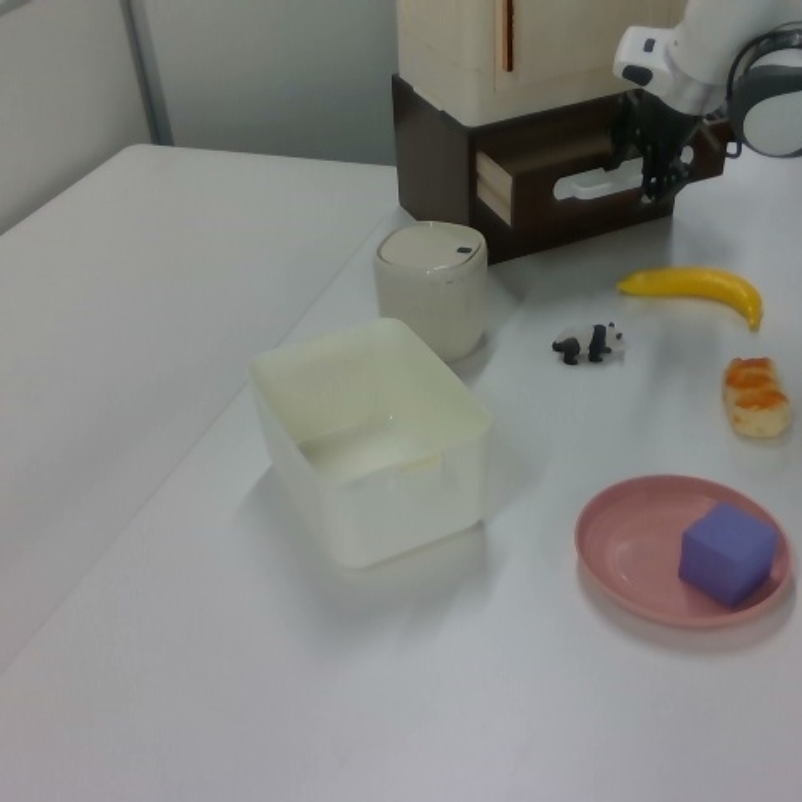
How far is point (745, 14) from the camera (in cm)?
100.7
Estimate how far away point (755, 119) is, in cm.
99.6
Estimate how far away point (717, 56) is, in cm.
105.6
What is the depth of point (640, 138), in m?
1.233
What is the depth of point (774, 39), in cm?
102.2
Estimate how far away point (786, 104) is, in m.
0.974
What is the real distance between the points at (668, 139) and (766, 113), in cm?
19.5
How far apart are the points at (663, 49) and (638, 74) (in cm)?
3.7
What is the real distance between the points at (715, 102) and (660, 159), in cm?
10.9
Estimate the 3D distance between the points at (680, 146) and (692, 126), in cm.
3.4
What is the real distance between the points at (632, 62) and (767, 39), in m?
0.143
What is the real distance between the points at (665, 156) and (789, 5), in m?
0.233
